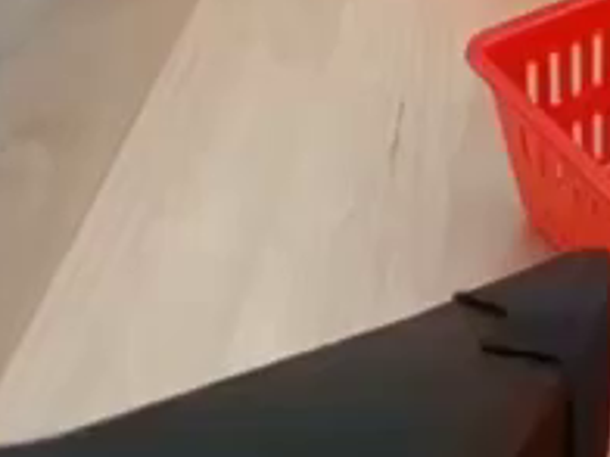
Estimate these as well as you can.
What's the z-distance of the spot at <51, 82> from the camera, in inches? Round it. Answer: 13 inches
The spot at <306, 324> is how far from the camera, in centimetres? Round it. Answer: 27 centimetres
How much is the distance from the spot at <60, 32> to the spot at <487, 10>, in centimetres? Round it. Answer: 14 centimetres
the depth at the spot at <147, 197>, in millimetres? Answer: 301 millimetres
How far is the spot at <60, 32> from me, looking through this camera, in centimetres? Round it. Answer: 36 centimetres
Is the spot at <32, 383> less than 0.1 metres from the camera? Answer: No
